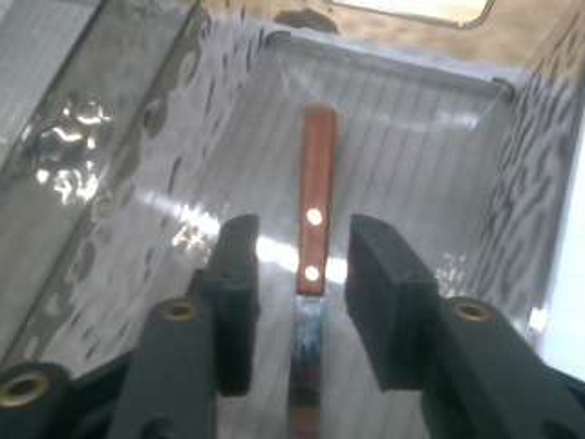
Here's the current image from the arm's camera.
Question: Need depth of pixel 580,30 from the camera.
Answer: Around 6.4 inches.

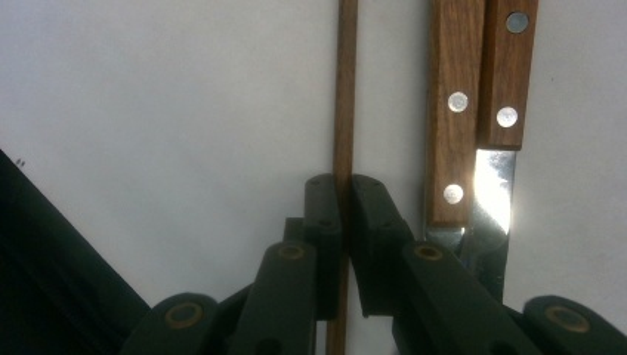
Question: Need depth of pixel 117,298 from the camera.
Answer: Around 4.5 inches.

